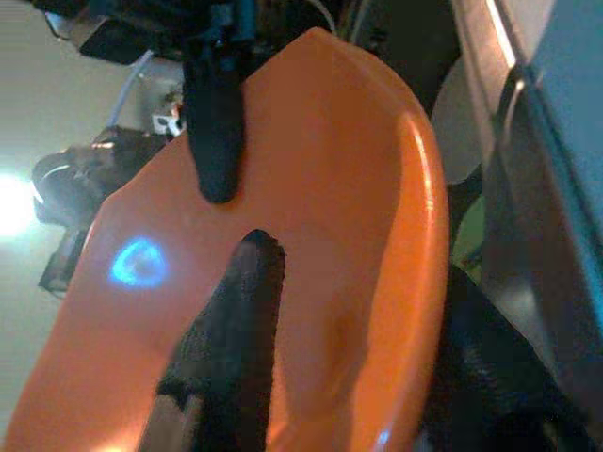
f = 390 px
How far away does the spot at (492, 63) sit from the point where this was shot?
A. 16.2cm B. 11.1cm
A

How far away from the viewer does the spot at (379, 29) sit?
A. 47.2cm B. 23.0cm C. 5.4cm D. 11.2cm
A

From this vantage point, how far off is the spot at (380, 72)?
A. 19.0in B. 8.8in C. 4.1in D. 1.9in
C

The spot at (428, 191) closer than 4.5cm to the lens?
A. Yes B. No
B

